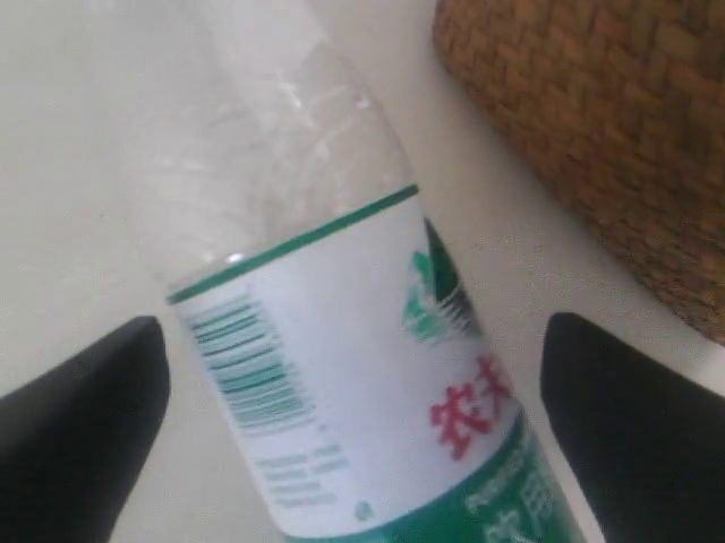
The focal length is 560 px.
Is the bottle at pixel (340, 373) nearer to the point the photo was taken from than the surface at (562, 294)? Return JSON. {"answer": true}
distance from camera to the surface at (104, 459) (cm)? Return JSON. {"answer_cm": 7.0}
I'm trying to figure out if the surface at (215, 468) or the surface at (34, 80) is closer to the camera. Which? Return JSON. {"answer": "surface at (215, 468)"}
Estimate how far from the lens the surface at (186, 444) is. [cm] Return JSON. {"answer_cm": 8.7}
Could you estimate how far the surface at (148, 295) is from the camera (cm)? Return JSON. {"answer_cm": 16.2}
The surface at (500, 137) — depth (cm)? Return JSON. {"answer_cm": 19.7}
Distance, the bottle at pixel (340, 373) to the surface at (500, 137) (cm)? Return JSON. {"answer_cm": 13.2}
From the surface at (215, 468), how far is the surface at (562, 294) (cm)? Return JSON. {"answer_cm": 13.7}
